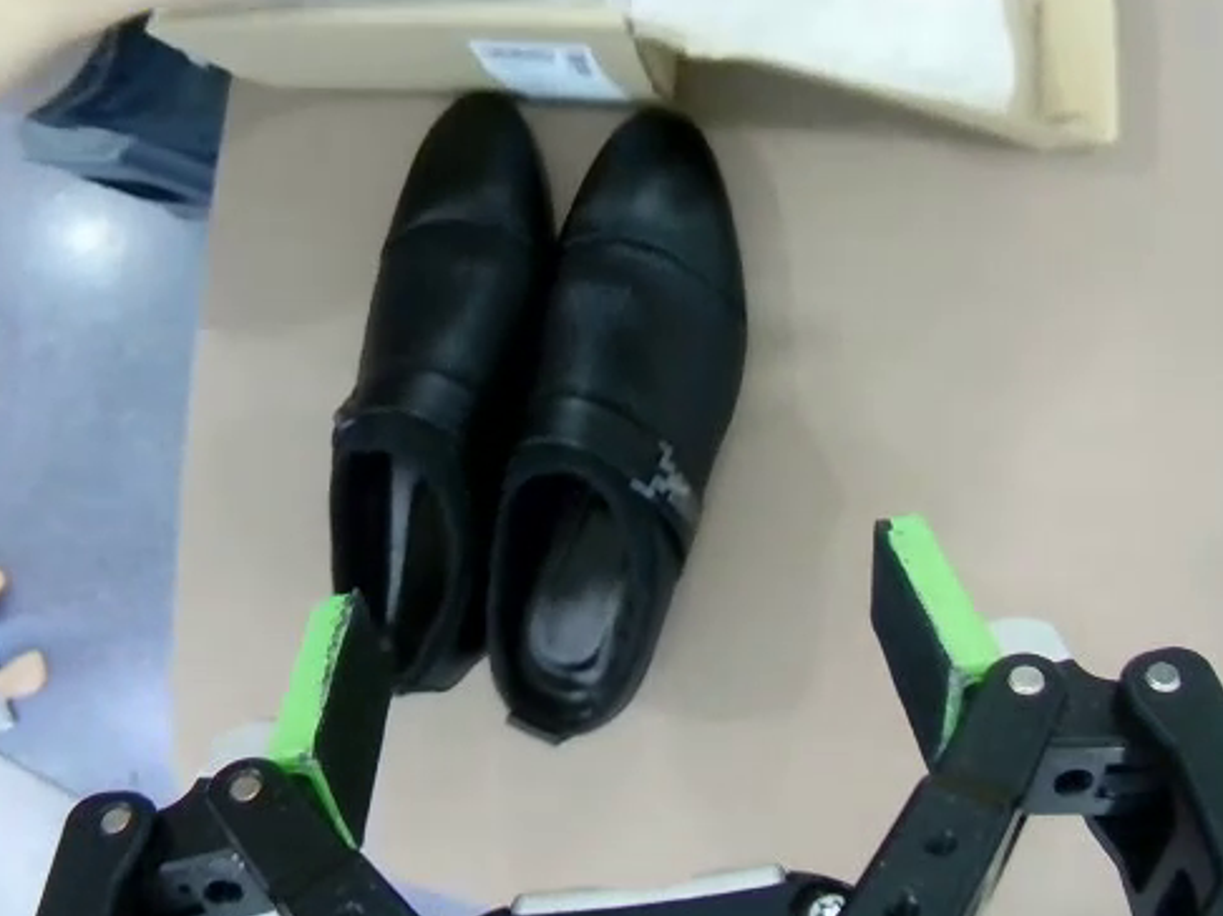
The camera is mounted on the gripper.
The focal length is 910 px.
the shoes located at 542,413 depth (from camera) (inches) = 14
